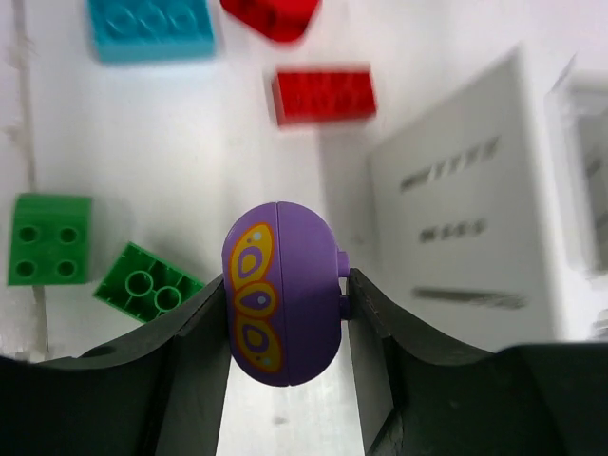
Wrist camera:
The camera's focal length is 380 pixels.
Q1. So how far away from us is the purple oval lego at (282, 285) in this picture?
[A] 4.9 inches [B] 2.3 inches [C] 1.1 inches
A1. [A]

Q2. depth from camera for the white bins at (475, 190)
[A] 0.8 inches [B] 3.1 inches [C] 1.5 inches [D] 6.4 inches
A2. [D]

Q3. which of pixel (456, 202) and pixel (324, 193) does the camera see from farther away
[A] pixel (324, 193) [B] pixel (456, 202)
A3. [A]

